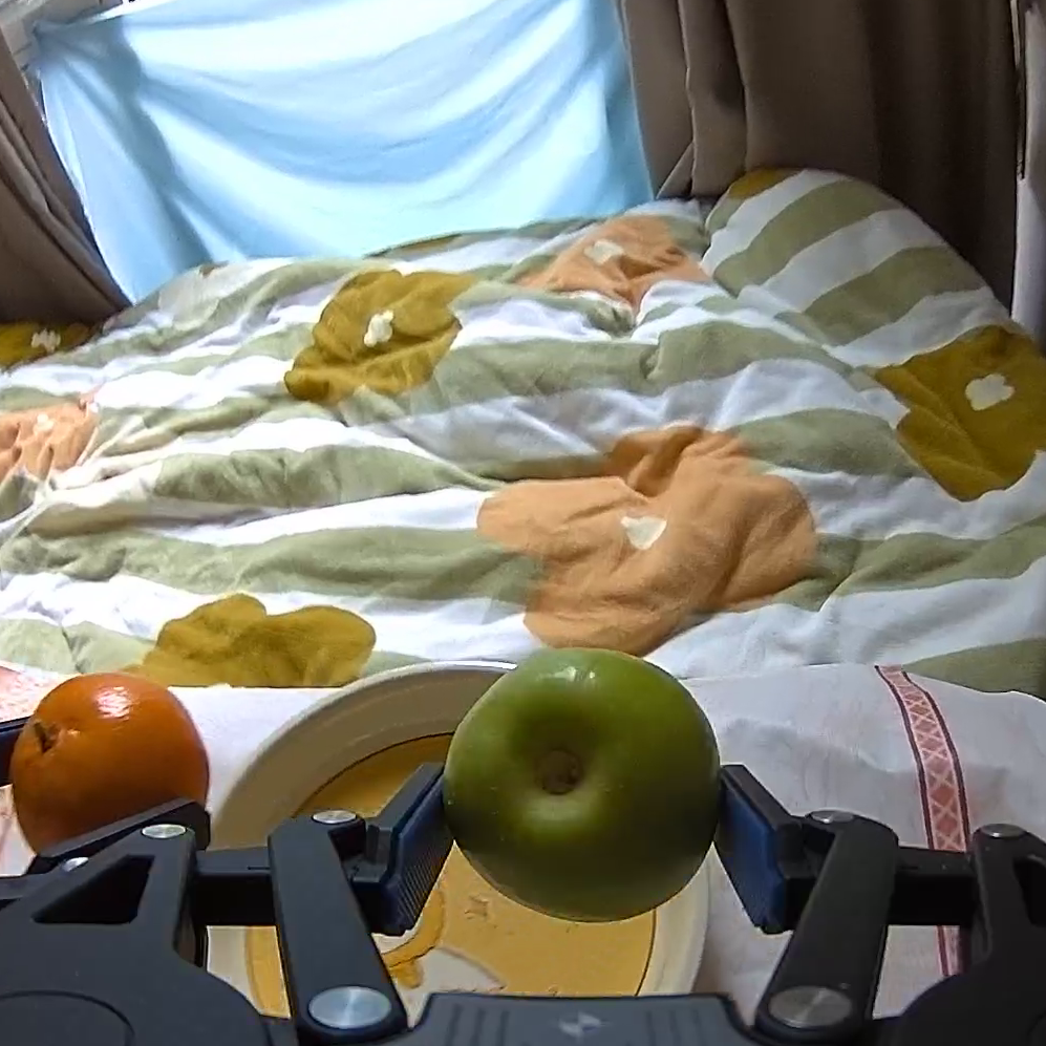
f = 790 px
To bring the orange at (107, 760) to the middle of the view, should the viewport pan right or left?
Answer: left
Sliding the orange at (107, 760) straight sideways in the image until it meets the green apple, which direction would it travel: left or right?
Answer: right
